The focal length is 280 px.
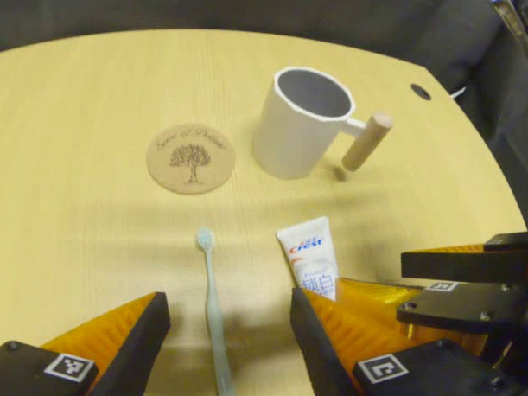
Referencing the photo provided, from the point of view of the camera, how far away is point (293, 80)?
0.787 ft

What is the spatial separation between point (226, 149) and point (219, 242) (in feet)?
0.381

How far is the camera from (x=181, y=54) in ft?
1.214

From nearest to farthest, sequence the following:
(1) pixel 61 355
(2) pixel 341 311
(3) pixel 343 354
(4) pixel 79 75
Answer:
(1) pixel 61 355
(3) pixel 343 354
(2) pixel 341 311
(4) pixel 79 75

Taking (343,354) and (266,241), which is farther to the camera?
(266,241)

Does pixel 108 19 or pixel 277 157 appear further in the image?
pixel 108 19

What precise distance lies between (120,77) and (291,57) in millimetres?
290

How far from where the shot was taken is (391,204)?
12.19 inches

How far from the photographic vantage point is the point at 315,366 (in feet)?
0.302

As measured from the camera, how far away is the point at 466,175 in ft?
1.265

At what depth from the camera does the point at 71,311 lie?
17.0 centimetres

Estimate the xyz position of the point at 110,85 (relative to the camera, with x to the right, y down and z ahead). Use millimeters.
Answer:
(-203, -173, 302)

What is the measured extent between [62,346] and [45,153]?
0.848ft

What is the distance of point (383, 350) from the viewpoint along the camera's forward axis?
0.276 feet

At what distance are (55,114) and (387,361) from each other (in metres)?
0.396

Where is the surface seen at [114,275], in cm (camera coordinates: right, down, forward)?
(-12.2, 7.5, 19.7)

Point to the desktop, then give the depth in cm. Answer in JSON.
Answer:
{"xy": [25, 212], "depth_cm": 19.4}

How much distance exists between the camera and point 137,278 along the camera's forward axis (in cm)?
20.2
